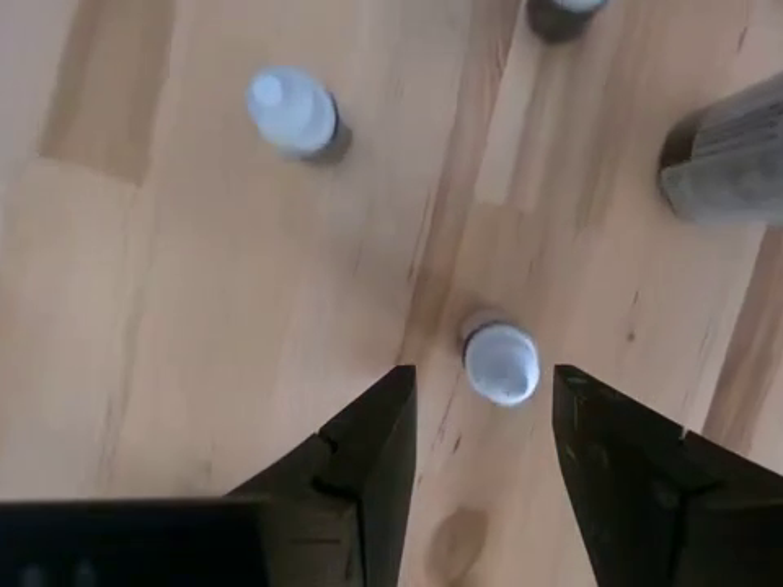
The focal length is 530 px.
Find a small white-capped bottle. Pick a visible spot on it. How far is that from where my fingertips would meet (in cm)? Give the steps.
Where the fingertips would meet: at (490, 384), depth ≈ 10.9 cm
Small white-capped bottle: at (291, 103), depth ≈ 10.9 cm
Ahead = object depth - fingertip depth = 10.9 - 10.9 = 0.0 cm
Right of the fingertips ≈ -4.1 cm
Down from the fingertips ≈ -5.8 cm
Straight-line distance = √(ahead² + right² + down²) = √(0.0² + (-4.1)² + (-5.8)²) = 7.1 cm
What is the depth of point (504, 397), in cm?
12.4
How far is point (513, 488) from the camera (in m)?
0.165
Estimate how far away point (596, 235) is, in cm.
15.6
